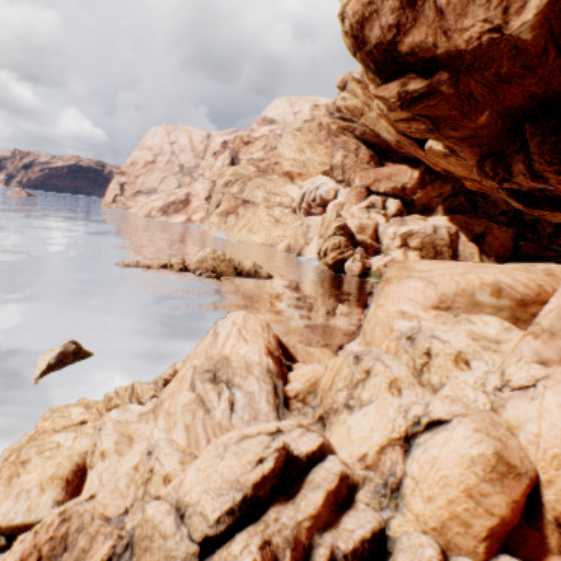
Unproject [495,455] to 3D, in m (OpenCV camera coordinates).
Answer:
(2.92, 2.38, 7.86)

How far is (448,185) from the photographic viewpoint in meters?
77.7

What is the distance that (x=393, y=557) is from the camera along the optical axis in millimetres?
7810

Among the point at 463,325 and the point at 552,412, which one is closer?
the point at 552,412

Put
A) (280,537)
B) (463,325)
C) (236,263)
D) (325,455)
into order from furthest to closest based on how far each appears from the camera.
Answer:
1. (236,263)
2. (463,325)
3. (325,455)
4. (280,537)

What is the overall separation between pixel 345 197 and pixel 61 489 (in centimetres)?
7131

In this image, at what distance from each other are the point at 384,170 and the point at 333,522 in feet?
242

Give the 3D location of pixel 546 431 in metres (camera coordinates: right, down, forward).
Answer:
(3.72, 2.09, 8.12)

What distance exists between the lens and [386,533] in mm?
8275

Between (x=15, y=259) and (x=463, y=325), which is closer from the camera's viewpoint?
(x=463, y=325)

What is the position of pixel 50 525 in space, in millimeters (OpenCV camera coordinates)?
(-4397, 4582, 9267)

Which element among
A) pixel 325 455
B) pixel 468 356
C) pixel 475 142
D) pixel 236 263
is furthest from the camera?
pixel 236 263

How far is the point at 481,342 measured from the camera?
1010 centimetres

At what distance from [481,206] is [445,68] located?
44838 mm

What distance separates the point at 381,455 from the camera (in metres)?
9.10

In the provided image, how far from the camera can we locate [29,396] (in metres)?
18.8

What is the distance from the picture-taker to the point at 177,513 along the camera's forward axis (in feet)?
25.7

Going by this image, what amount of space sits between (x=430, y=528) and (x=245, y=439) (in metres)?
2.87

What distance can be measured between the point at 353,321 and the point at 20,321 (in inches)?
984

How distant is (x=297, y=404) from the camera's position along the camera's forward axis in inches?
439

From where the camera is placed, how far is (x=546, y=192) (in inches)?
1707

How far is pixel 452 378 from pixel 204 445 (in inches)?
189
